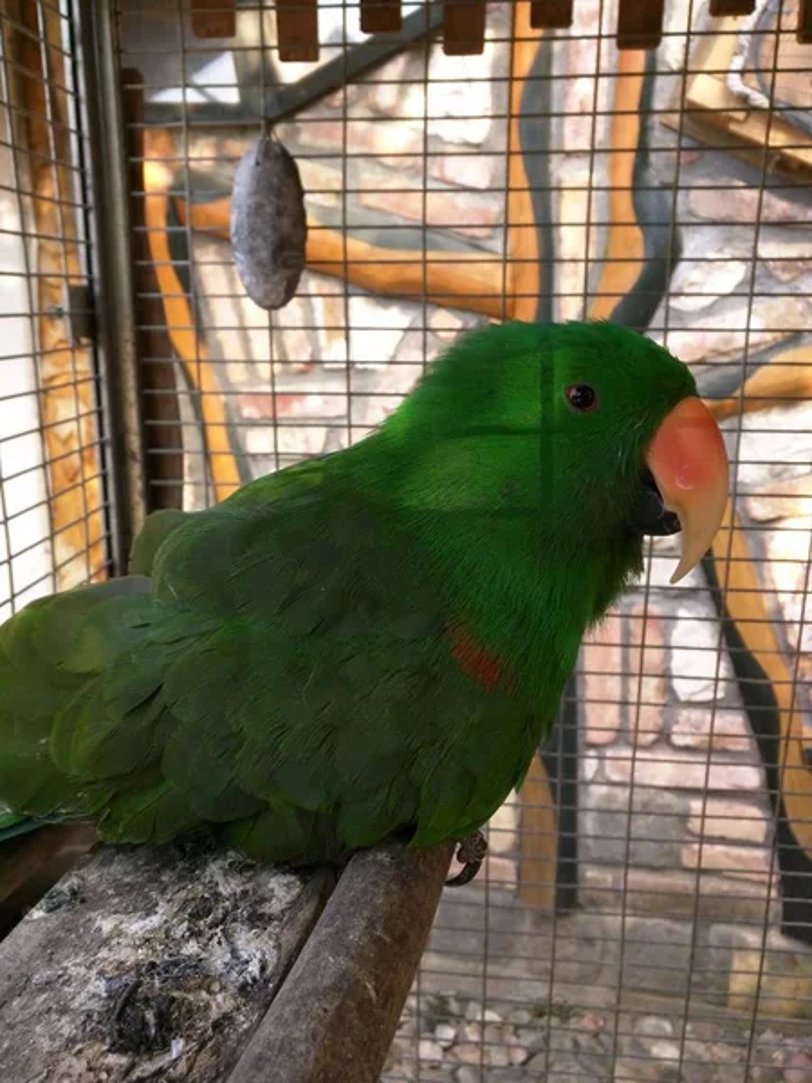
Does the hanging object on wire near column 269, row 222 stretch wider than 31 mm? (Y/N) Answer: Y
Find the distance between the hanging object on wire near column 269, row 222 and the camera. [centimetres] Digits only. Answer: 93.7
